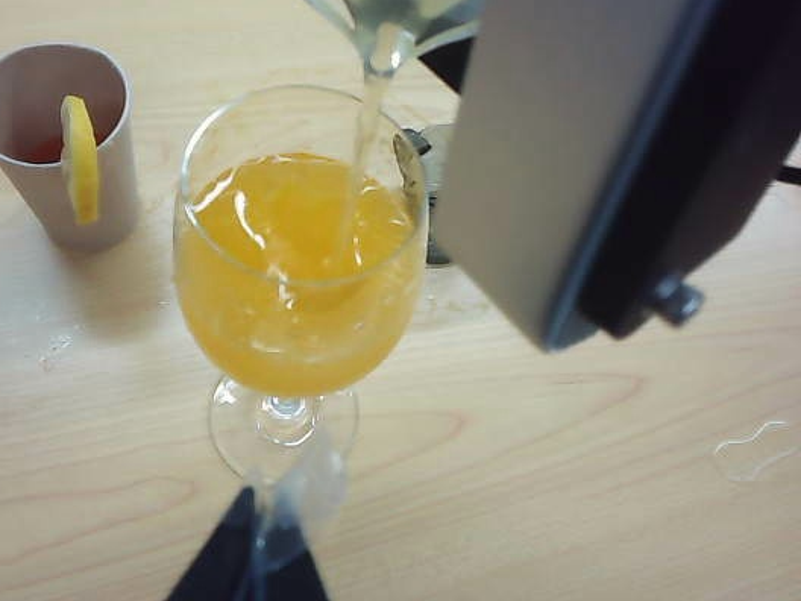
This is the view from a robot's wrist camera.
Gripper tips nearest to the lemon slice or the beige paper cup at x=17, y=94? Use a full sentence. Answer: From the fingertips, the nearer of the lemon slice and the beige paper cup is the lemon slice.
